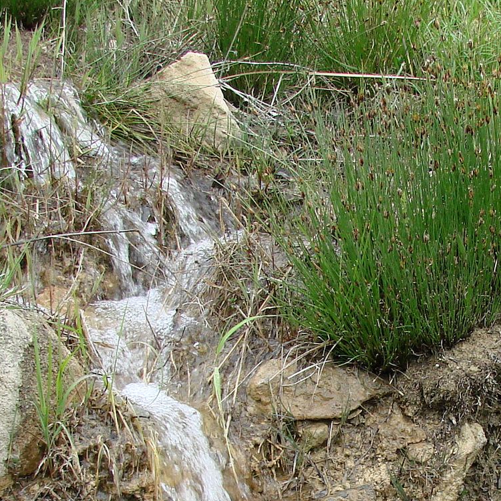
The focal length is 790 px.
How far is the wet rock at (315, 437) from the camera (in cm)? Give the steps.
Edges: (297, 432), (329, 432)
Actual span ~ 10.8 cm
Span in pixels = 329 - 297 = 32 px
Depth = focal length * actual span / span in pixels = 790 * 10.8 / 32 = 266.6 cm
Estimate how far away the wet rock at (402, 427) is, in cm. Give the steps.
Edges: (392, 409), (425, 440)
Actual span ~ 15.4 cm
Span in pixels = sqrt((425 - 392)**2 + (440 - 409)**2) = 45 px
Depth = focal length * actual span / span in pixels = 790 * 15.4 / 45 = 270.4 cm
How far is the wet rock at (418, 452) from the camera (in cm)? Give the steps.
Edges: (405, 450), (435, 450)
Actual span ~ 10.0 cm
Span in pixels = 435 - 405 = 30 px
Depth = focal length * actual span / span in pixels = 790 * 10.0 / 30 = 263.3 cm
